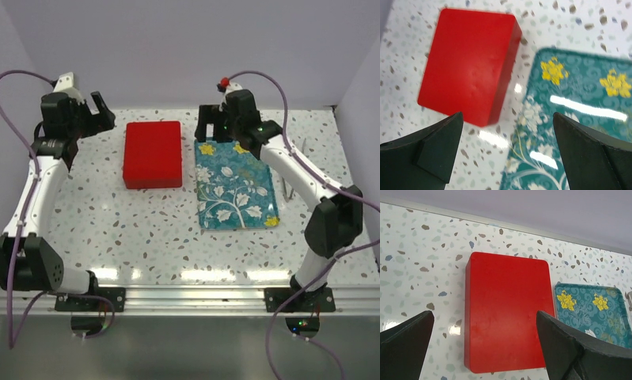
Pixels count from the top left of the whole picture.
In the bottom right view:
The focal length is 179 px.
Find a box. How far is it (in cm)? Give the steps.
Location: (506, 311)
Endpoints: (508, 370), (510, 256)
Size in the image = √((510 − 508)² + (370 − 256)²) = 114 px
Real size ≈ 24.6 cm
Depth = focal length × real size ÷ size in the image = 179 × 24.6 ÷ 114 = 38.6 cm
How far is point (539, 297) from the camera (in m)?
0.413
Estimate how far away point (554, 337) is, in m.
0.107
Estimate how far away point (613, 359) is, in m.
0.056
